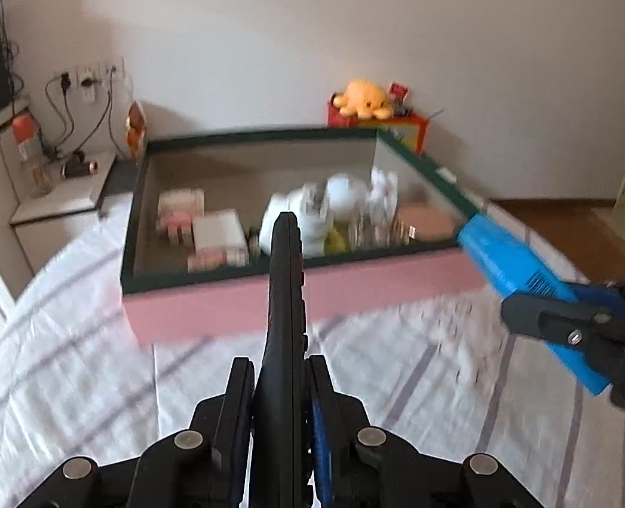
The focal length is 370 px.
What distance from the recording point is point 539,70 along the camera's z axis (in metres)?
1.46

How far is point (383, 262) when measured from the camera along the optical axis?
0.24m

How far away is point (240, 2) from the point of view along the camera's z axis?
3.261ft

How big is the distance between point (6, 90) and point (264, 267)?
1.23 m

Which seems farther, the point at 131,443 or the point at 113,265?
the point at 113,265

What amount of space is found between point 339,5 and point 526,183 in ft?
4.87

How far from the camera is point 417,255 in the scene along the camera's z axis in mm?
243

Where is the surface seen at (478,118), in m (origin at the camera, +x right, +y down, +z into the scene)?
(0.799, -0.644, 1.539)

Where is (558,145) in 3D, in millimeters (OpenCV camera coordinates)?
(1497, -663, 1792)

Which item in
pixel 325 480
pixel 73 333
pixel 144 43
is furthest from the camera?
pixel 144 43

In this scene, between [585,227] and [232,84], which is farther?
[585,227]

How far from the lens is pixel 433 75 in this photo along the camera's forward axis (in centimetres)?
135.0

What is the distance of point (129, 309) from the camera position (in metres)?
0.20

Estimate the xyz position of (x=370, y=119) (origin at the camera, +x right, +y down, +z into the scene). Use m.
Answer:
(0.203, -0.454, 1.178)

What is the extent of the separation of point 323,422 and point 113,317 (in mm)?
209

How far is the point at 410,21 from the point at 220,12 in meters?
0.71

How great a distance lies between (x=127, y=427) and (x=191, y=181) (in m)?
0.28

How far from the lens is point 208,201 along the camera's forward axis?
1.182ft

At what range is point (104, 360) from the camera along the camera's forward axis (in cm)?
20.4

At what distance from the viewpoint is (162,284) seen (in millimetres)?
197

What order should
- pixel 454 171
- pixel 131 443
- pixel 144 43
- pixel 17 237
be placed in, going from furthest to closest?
pixel 454 171
pixel 144 43
pixel 17 237
pixel 131 443

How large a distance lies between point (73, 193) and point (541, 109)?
7.060 ft

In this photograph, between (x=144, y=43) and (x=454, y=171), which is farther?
(x=454, y=171)
